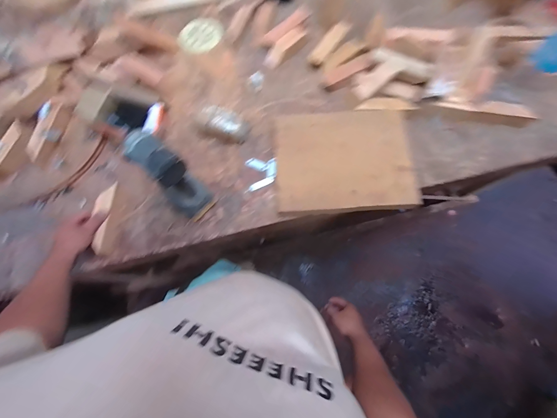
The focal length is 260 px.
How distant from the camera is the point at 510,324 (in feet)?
4.323

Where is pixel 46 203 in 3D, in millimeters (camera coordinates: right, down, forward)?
(-567, -14, 629)

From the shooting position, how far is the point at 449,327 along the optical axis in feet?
4.388

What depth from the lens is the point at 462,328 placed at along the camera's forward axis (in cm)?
133.1

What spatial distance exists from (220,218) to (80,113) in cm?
43.3

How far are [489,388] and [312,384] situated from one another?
1.561 meters

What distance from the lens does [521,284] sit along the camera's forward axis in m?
1.419

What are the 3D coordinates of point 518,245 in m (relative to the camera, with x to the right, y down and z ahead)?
(1.423, 0.219, 1.529)

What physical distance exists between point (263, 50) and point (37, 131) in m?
0.627

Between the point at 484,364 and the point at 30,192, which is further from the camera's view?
the point at 484,364

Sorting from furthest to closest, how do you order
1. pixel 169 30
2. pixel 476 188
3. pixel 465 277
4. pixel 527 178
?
1. pixel 527 178
2. pixel 465 277
3. pixel 476 188
4. pixel 169 30

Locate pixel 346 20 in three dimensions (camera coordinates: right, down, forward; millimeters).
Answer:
(198, -550, 752)

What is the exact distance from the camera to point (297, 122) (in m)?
0.647

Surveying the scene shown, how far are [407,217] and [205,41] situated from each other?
3.910 ft

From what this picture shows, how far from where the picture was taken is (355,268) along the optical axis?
138.5cm

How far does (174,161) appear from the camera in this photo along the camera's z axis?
420 millimetres

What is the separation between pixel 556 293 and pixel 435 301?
0.708 metres

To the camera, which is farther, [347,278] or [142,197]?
[347,278]

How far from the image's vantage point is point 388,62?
645 mm

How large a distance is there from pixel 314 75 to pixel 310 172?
1.021 feet

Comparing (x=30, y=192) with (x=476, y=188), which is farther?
(x=476, y=188)

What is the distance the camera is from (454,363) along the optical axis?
4.145 feet

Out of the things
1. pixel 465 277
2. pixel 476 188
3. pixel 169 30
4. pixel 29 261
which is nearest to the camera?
pixel 29 261
